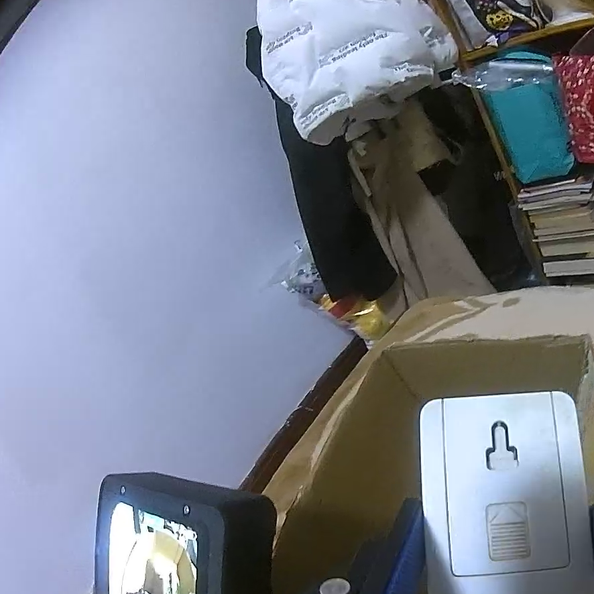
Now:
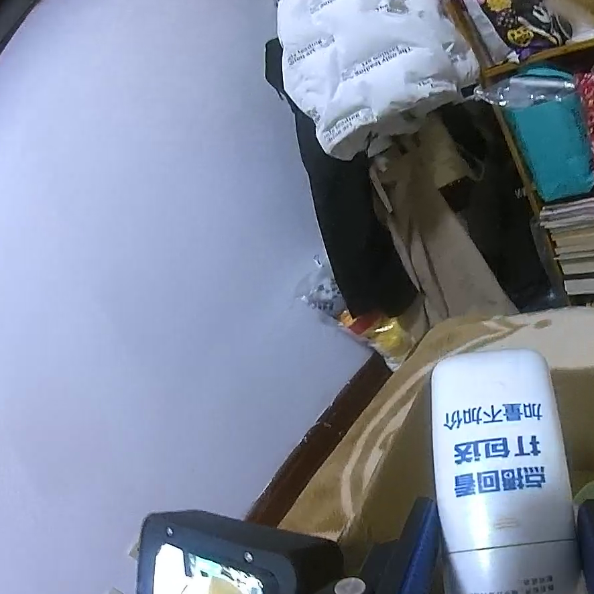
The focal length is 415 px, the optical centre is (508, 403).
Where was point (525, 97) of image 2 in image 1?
[503, 80]
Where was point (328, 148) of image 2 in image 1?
[305, 133]
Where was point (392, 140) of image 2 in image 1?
[371, 125]
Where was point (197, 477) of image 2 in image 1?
[181, 464]
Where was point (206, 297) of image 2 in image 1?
[188, 284]
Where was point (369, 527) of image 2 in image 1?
[321, 499]
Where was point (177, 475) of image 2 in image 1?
[161, 462]
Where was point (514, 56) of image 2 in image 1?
[493, 40]
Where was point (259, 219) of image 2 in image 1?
[240, 206]
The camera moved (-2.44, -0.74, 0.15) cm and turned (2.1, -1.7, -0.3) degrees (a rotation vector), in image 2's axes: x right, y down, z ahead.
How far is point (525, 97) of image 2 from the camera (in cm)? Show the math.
Same point in image 1: (503, 80)
Lens distortion: too large to triangulate
Depth by eye ~ 72.0 cm
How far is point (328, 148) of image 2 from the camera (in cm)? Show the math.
Same point in image 1: (305, 133)
Lens distortion: too large to triangulate
Depth by eye ~ 60.8 cm
